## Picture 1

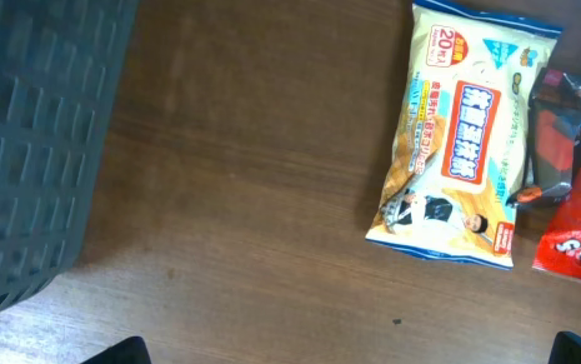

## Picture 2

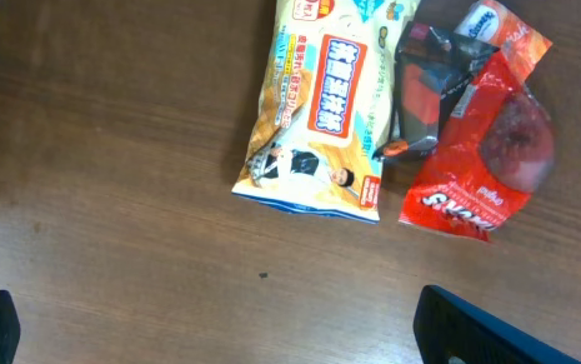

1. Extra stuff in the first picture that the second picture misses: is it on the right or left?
left
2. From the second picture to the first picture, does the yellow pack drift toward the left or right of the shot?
right
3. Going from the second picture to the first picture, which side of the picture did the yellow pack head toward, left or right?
right
